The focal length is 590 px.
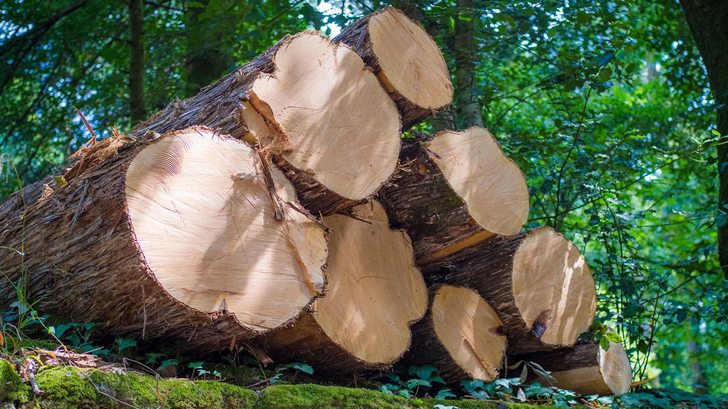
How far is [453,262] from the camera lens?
3.48 meters

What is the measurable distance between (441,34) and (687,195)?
20.3 ft

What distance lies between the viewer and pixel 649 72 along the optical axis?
17781mm

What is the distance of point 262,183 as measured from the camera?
8.08 feet

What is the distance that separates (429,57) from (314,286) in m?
1.55

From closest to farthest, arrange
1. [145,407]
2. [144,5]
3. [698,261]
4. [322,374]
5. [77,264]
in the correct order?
[145,407] → [77,264] → [322,374] → [698,261] → [144,5]

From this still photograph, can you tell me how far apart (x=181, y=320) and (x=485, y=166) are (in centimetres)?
186

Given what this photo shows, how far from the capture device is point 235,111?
2.58m

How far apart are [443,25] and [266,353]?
9.62 feet

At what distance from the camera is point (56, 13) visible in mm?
7039

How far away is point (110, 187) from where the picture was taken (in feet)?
7.39

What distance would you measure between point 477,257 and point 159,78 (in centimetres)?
518

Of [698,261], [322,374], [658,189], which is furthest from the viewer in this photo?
[658,189]

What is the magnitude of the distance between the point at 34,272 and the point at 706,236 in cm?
1011

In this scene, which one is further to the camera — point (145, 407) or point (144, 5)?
point (144, 5)

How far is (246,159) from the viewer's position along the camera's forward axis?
2.45 m

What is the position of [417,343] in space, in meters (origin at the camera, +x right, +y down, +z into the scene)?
(0.30, 0.78, 3.31)

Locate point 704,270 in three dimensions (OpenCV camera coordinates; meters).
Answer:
(2.50, 0.49, 4.34)

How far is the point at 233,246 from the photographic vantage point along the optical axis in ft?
7.54

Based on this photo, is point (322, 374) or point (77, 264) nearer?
point (77, 264)

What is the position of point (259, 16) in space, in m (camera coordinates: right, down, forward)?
(-0.87, -1.57, 4.92)

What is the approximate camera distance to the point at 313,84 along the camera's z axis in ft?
9.16

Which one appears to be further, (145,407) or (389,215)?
(389,215)
